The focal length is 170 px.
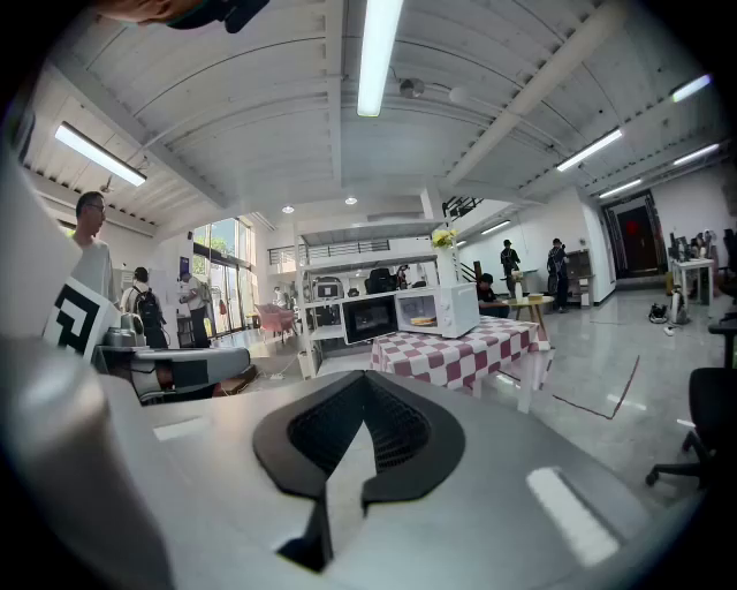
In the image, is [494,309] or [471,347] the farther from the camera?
[494,309]

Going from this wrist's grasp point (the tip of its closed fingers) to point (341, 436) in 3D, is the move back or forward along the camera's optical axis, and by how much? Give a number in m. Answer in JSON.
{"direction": "back", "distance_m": 0.026}

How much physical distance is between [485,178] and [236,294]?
7.256 m

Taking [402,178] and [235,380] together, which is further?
[402,178]

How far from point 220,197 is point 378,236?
255.2cm

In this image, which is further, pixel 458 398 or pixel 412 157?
pixel 412 157

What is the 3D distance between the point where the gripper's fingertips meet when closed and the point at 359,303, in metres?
0.879

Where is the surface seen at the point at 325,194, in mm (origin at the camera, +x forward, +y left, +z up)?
(2435, 617, 1386)

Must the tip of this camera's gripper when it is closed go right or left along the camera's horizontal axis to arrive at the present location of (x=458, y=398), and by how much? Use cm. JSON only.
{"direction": "right", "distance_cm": 5.2}

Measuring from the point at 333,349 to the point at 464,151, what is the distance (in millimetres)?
3616

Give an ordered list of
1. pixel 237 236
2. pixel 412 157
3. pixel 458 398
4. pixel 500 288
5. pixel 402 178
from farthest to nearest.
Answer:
pixel 237 236
pixel 500 288
pixel 402 178
pixel 412 157
pixel 458 398

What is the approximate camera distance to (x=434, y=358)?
2.050 feet

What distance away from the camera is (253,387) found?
5.997ft

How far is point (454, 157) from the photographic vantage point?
7.006 feet

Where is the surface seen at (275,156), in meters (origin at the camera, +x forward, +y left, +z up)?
(1.725, 1.123, 1.610)

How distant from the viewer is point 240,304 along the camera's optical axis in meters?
5.009

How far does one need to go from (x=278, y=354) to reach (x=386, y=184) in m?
3.338

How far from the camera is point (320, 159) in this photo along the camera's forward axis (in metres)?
1.972

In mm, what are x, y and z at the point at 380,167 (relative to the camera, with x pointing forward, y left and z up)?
(2346, -225, 1789)

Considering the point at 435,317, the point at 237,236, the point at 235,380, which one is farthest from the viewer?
the point at 237,236

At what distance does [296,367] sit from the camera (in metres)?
2.415

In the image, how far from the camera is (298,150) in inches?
68.34

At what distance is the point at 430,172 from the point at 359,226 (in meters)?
1.764

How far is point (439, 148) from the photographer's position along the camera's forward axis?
1955mm

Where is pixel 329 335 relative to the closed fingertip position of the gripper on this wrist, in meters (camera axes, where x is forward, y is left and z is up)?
(1.771, 0.396, -0.516)

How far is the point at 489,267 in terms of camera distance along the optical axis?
15.039 feet

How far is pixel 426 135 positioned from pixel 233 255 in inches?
240.32
